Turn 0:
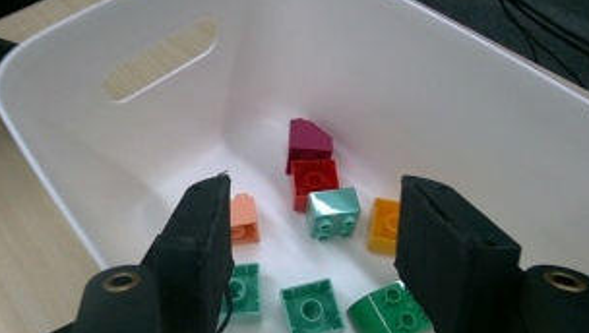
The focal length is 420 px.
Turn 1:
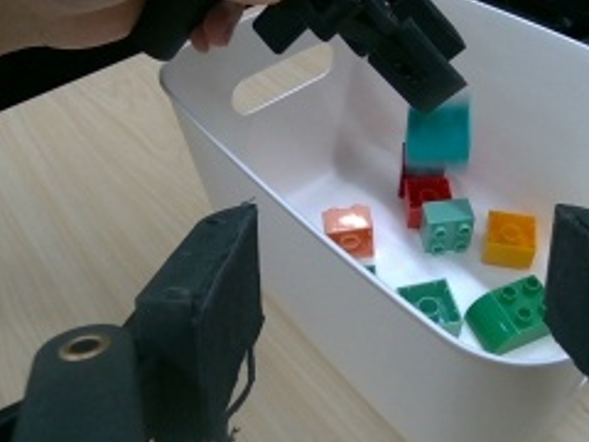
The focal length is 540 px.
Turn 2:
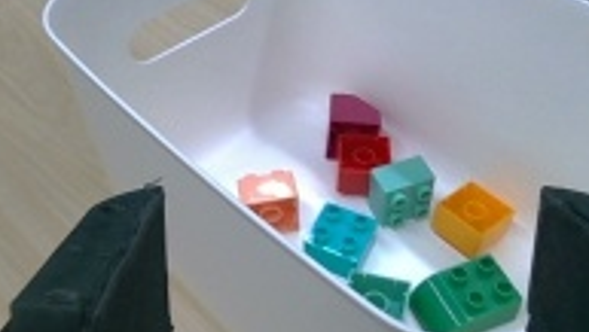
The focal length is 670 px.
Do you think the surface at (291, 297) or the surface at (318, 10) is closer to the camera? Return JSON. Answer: {"estimate": "surface at (291, 297)"}
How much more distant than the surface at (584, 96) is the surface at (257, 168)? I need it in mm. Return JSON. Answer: {"estimate_mm": 115}
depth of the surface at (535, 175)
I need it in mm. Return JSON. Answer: {"estimate_mm": 352}
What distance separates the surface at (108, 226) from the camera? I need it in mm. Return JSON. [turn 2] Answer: {"estimate_mm": 85}
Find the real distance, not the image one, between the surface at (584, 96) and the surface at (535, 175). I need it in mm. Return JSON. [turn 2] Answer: {"estimate_mm": 57}
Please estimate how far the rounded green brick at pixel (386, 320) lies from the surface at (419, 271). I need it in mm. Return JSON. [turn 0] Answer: {"estimate_mm": 170}
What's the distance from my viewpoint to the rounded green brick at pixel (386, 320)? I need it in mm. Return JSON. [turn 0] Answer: {"estimate_mm": 244}
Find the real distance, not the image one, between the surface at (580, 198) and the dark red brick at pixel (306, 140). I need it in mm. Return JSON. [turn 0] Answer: {"estimate_mm": 166}
